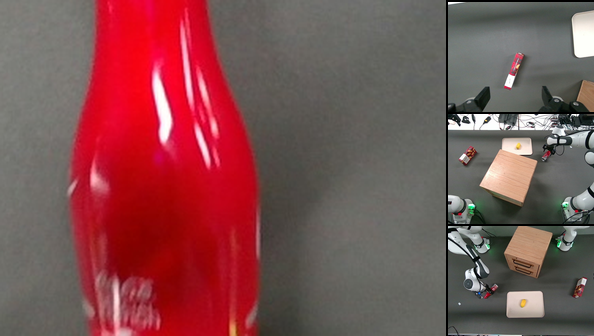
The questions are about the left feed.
camera proximity point (122, 193) vs point (38, 78)	point (122, 193)
camera-to-bottle at (165, 195) distance	14.0 cm
sensor-to-point (365, 285) distance	20.3 cm
point (330, 219) z-depth	19.4 cm
straight-line distance point (122, 193) to the bottle at (165, 195)	1.0 cm
point (149, 67) compared to point (46, 14), nearer	point (149, 67)
range to point (401, 54)	17.8 cm
